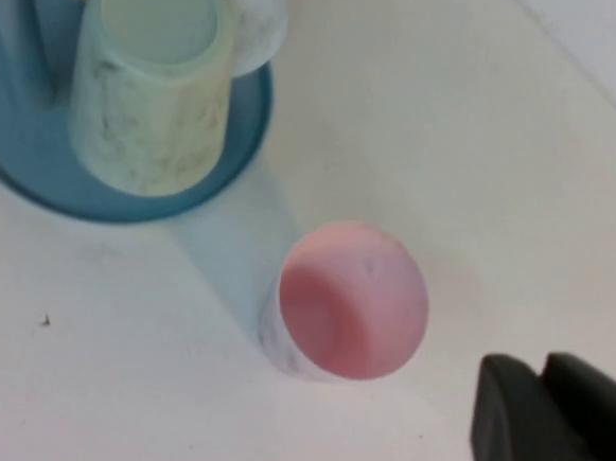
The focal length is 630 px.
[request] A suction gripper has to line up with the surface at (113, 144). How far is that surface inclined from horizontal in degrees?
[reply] 79
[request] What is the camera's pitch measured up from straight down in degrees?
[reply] 25
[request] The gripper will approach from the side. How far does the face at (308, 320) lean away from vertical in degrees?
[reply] 79
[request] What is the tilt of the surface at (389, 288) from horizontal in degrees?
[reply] 79
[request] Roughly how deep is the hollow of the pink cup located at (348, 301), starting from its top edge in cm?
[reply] 7.7
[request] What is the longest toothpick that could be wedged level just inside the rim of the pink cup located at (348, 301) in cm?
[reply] 7.3
